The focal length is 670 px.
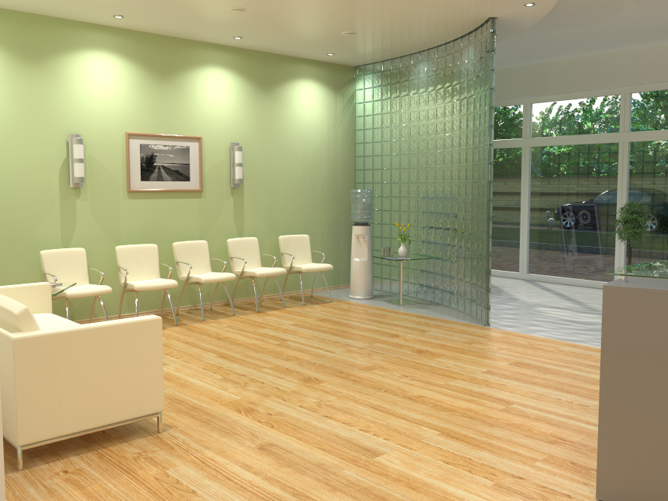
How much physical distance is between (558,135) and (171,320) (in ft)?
21.8

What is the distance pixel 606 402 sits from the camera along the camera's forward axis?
10.6 feet

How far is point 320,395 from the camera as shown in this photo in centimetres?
498

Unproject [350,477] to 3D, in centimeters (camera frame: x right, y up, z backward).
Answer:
(9, -121, -358)

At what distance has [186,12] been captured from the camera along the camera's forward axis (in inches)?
273

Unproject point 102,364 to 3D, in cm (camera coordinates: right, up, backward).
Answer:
(-136, -67, -394)

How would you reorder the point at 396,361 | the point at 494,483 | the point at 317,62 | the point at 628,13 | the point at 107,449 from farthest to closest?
the point at 317,62
the point at 628,13
the point at 396,361
the point at 107,449
the point at 494,483

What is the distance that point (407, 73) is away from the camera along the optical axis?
9165 mm

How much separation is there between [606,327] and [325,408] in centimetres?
215

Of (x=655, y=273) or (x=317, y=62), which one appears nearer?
(x=655, y=273)

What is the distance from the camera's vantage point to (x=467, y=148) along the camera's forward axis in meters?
7.94

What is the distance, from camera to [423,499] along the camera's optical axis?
333 cm

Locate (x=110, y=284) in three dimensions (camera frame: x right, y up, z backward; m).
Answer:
(-2.59, -0.40, -7.75)

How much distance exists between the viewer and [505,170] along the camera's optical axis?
37.0 feet

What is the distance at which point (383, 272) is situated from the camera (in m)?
9.83

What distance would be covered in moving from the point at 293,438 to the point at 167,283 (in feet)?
12.2

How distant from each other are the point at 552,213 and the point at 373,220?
3015 millimetres

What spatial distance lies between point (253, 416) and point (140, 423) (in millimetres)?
739

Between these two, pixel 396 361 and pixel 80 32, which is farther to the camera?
pixel 80 32

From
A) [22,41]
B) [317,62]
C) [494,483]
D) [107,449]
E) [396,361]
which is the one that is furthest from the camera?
[317,62]

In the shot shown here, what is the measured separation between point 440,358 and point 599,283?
5.16 metres

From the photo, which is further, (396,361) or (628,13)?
(628,13)

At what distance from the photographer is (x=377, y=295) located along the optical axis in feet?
31.3
